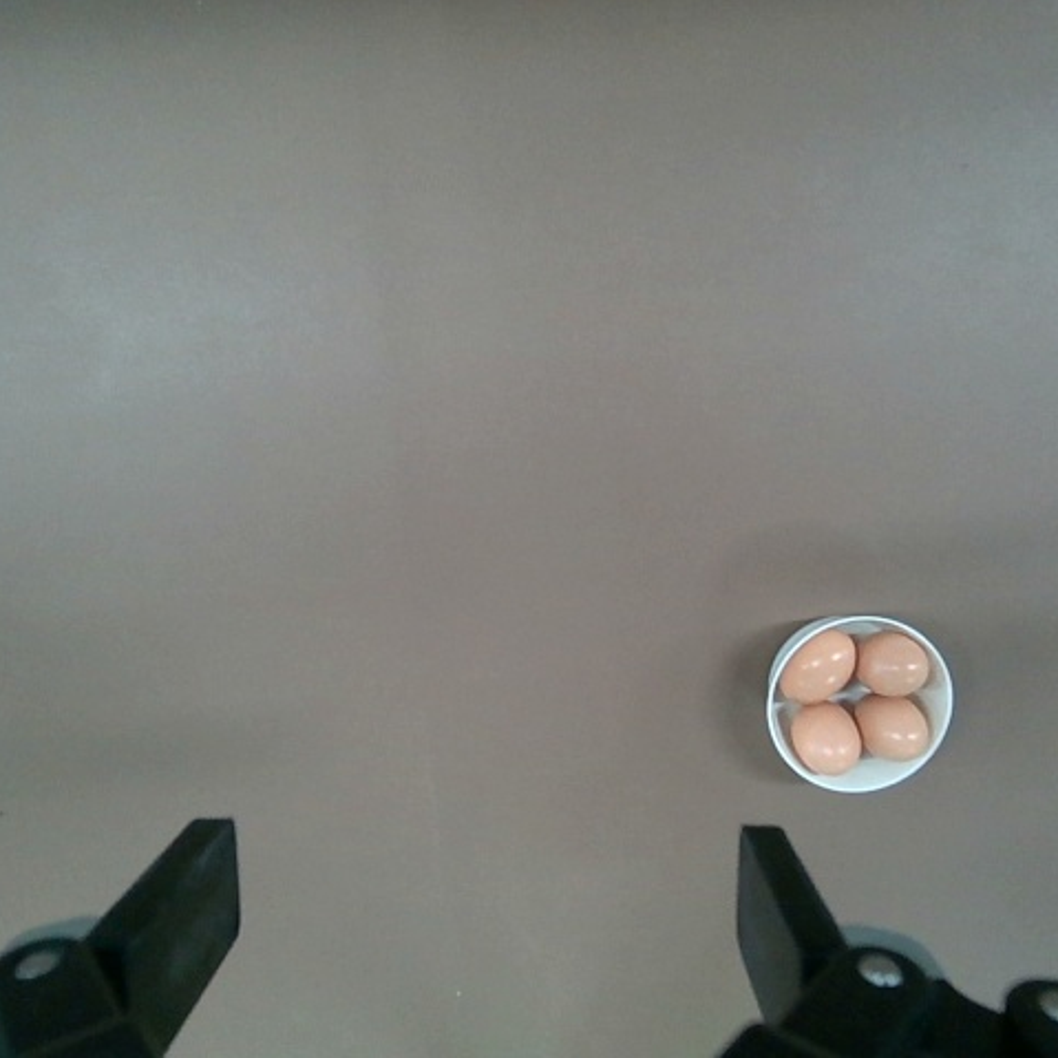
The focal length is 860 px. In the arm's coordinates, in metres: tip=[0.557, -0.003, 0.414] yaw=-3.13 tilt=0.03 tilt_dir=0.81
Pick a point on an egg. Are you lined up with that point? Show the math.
Egg: at (818, 670)
Where the gripper would land: (543, 534)
Offset right in the picture ≈ 0.174 m
Offset up in the picture ≈ -0.082 m
Picture right, in the arm's axes = (cos(yaw), sin(yaw)) = (cos(-3.13), sin(-3.13)) = (-1.000, -0.012)
Picture up, in the arm's axes = (-sin(yaw), cos(yaw)) = (0.012, -1.000)
Move = offset right × picture right + offset up × picture up = 0.174 × (-1.000, -0.012) + (-0.082) × (0.012, -1.000) = (-0.175, 0.080) m
Goal = tip + move = (0.557, -0.003) + (-0.175, 0.080) = (0.382, 0.077) m
Distance to move = √((-0.175)² + 0.080²) = 0.192 m
Lined up (within 0.02 m)? 0.192 ≥ 0.02, so no
